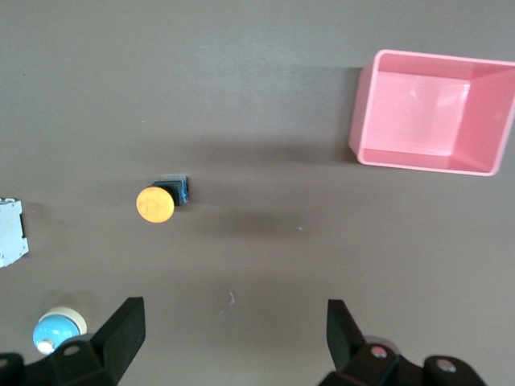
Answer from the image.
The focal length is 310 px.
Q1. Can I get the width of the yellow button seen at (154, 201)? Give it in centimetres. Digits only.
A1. 3.9

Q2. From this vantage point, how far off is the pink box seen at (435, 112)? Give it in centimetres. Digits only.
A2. 36.8

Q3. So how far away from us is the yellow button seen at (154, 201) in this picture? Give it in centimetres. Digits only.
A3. 31.9

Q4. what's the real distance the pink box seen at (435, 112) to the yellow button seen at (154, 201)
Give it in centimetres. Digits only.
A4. 33.7

